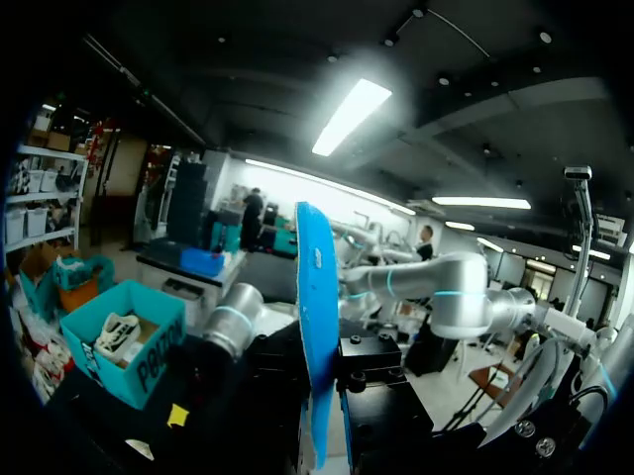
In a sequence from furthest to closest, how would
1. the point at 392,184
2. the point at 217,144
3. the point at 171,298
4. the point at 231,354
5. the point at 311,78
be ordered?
the point at 392,184, the point at 217,144, the point at 311,78, the point at 171,298, the point at 231,354

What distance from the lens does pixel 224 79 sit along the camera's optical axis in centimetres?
225.0

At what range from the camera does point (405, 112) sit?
7.405 feet

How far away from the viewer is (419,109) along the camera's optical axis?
2140mm

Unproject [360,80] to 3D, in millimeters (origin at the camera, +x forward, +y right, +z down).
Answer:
(1248, 261, -1291)

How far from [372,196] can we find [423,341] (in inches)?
166.60

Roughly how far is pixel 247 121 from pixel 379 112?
300.3 cm

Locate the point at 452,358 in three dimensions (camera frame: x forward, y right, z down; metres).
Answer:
(2.203, 1.741, 1.578)

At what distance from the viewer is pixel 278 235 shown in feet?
11.195

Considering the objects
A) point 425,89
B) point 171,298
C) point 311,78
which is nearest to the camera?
point 171,298

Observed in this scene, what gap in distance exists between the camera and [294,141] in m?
4.577

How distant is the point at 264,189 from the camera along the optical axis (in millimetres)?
4961

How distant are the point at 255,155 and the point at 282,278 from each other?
4.121 m

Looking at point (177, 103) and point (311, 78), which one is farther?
point (177, 103)

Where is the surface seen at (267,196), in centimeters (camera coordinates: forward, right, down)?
(499.0, -146.6, -122.0)

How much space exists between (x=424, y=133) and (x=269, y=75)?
2158 millimetres

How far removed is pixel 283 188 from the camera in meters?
5.048

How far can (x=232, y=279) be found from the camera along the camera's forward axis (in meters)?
1.343

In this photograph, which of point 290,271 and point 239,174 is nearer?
point 290,271

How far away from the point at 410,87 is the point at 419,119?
484 millimetres

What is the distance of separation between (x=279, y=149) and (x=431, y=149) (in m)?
3.510

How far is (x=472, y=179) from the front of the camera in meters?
3.442

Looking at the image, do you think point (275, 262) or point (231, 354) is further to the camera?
point (275, 262)
